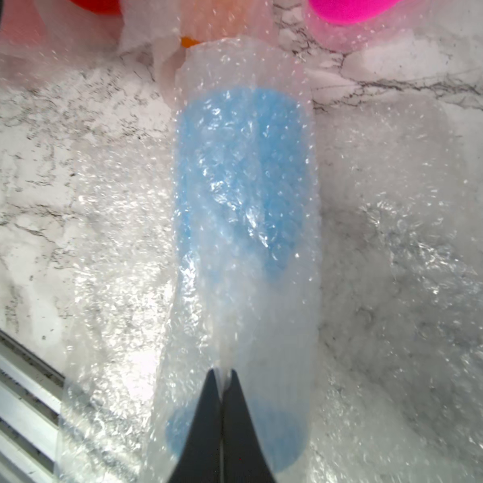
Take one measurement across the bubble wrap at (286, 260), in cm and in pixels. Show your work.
Real span ≈ 31.0 cm
Edges: (79, 260), (480, 261)
Span in the image = √((480 − 79)² + (261 − 260)²) = 401 px
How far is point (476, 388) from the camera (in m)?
0.178
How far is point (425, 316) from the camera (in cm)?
18.9
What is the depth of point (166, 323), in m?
0.215
